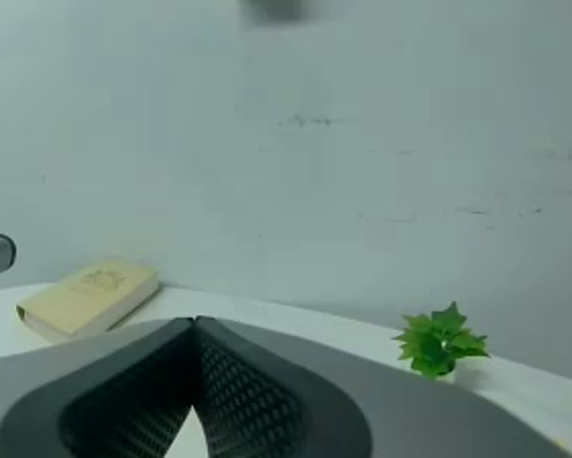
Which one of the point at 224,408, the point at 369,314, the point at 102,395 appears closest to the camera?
the point at 102,395

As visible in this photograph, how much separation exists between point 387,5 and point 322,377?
48.4cm

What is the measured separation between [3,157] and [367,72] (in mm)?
840

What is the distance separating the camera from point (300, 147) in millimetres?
468

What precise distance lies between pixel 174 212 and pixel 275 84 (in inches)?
11.34

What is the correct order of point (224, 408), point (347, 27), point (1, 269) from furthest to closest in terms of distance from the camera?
1. point (347, 27)
2. point (1, 269)
3. point (224, 408)

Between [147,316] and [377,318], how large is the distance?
397 mm

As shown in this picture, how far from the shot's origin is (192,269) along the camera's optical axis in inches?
22.43

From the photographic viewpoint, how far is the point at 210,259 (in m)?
0.557

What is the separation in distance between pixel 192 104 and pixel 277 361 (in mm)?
466

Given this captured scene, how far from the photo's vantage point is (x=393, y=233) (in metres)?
0.499

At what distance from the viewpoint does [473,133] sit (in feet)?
1.424

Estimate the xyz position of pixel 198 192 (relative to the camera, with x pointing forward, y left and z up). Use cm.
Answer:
(51.3, 14.9, 6.2)

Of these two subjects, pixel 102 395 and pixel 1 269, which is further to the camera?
pixel 1 269

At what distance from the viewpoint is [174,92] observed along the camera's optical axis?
0.453m

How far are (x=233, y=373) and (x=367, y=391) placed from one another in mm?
38

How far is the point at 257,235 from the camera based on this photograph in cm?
52.7

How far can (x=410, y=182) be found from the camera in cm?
46.9

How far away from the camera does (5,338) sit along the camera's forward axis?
14.45 inches

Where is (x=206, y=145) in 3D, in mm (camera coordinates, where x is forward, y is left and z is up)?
(482, 128, 137)

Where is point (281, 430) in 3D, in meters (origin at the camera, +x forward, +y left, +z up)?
(0.076, -0.001, -0.052)

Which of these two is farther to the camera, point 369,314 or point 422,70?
point 369,314

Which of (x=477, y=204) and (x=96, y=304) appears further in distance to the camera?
(x=477, y=204)
